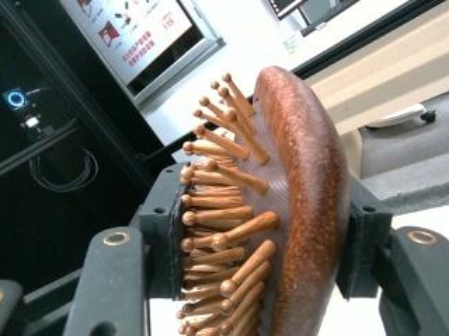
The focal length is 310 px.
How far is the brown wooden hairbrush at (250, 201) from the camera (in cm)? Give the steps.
Actual size ~ 4.7 cm
Endpoints: (183, 199), (349, 204)
Size in pixels = sqrt((349 - 183)**2 + (204 - 199)**2) = 166 px
Depth = focal length * actual size / size in pixels = 310 * 4.7 / 166 = 8.8 cm
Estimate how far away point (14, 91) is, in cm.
122.8
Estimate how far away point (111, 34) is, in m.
1.411
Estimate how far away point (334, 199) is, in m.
0.070
